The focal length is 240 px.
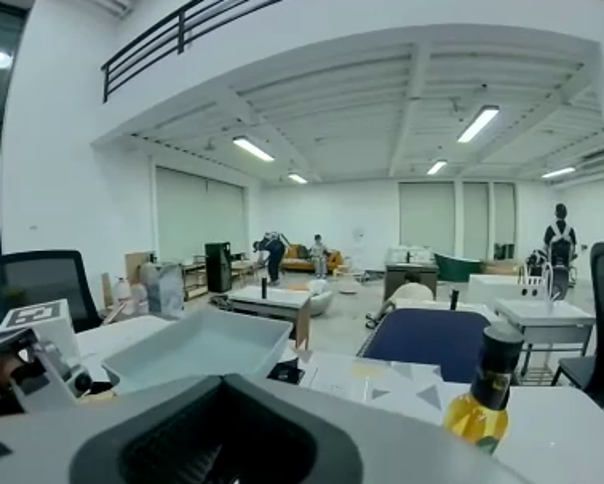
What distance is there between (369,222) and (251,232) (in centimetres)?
306.6

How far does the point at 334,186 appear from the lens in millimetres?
6531

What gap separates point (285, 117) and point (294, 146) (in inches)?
42.21

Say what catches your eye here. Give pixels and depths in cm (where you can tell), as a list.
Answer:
- dark cap (484, 398)
- pan (190, 353): 31.2 cm

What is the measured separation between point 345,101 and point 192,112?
1.93 metres

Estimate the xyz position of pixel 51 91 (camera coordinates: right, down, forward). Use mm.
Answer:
(-2890, -2033, 1683)

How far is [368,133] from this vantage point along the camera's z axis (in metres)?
3.88

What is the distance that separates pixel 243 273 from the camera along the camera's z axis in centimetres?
583.1

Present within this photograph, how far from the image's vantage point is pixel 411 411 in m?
0.33

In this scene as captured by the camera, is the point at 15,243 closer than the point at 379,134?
Yes

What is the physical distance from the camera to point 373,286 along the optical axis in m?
5.54

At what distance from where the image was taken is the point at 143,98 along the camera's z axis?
6.572ft

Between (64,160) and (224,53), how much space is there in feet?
7.80

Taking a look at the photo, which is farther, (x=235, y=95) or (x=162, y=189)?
(x=162, y=189)

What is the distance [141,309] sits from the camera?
2.98 m

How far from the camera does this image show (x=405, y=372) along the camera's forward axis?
0.44 m

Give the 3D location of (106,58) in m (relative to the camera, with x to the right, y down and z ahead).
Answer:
(-2.640, -2.896, 2.334)
